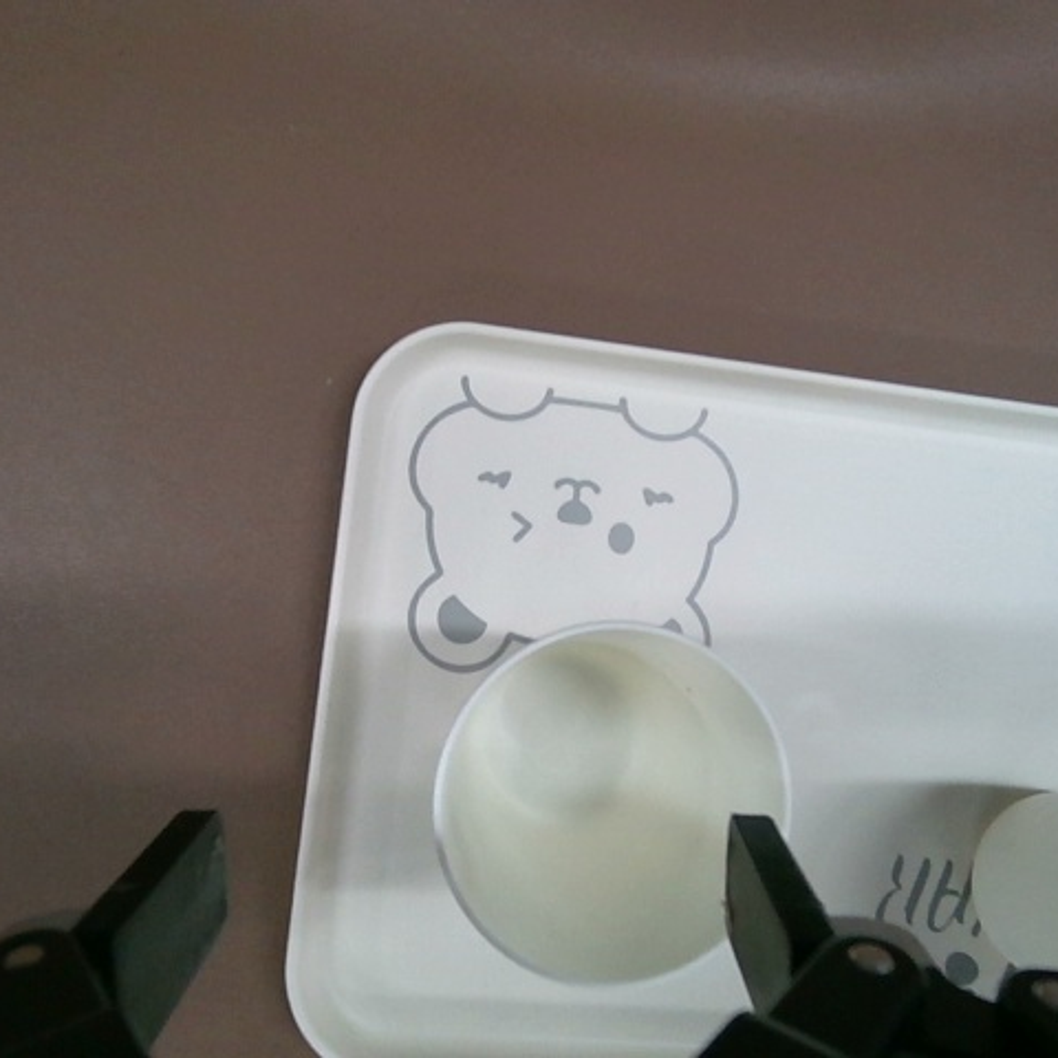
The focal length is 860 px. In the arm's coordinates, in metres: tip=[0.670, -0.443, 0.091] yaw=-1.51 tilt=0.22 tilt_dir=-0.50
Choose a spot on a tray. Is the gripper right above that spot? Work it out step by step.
Tray: pixel (966, 594)
Where the gripper would land: (469, 828)
Error right in the picture ~ 0.167 m
Error up in the picture ~ 0.053 m
Picture right, in the arm's axes = (cos(yaw), sin(yaw)) = (cos(-1.51), sin(-1.51)) = (0.061, -0.998)
Picture up, in the arm's axes = (-sin(yaw), cos(yaw)) = (0.998, 0.061)
Move = error right * picture right + error up * picture up = 0.167 * (0.061, -0.998) + 0.053 * (0.998, 0.061) = (0.063, -0.163) m
Target = tip + move = (0.670, -0.443) + (0.063, -0.163) = (0.733, -0.606) m
Distance to move = sqrt(0.063**2 + (-0.163)**2) = 0.175 m
Lined up (within 0.02 m)? 0.175 >= 0.02, so no
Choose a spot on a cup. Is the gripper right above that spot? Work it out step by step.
Cup: pixel (598, 765)
Where the gripper would land: (469, 828)
Error right in the picture ~ 0.043 m
Error up in the picture ~ 0.001 m
Picture right, in the arm's axes = (cos(yaw), sin(yaw)) = (cos(-1.51), sin(-1.51)) = (0.061, -0.998)
Picture up, in the arm's axes = (-sin(yaw), cos(yaw)) = (0.998, 0.061)
Move = error right * picture right + error up * picture up = 0.043 * (0.061, -0.998) + 0.001 * (0.998, 0.061) = (0.004, -0.043) m
Target = tip + move = (0.670, -0.443) + (0.004, -0.043) = (0.674, -0.486) m
Distance to move = sqrt(0.004**2 + (-0.043)**2) = 0.043 m
Lined up (within 0.02 m)? 0.043 >= 0.02, so no
